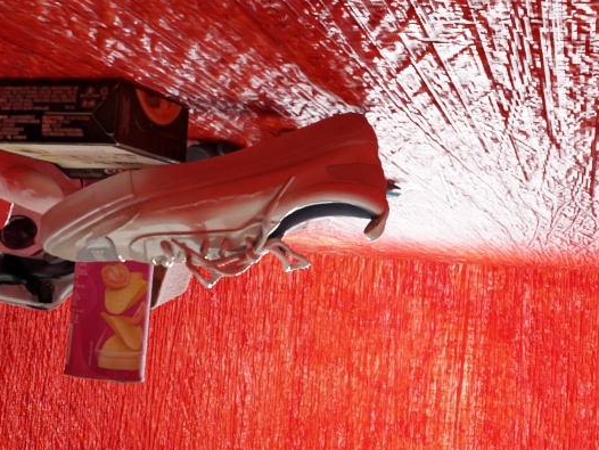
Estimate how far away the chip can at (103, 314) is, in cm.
89.8
